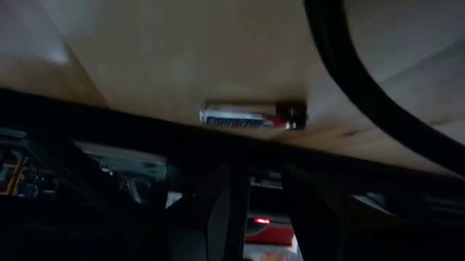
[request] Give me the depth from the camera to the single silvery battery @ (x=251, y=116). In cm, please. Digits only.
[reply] 10.1
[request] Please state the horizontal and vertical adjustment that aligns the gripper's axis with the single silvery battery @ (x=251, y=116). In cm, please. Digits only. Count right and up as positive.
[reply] [-0.3, 2.7]
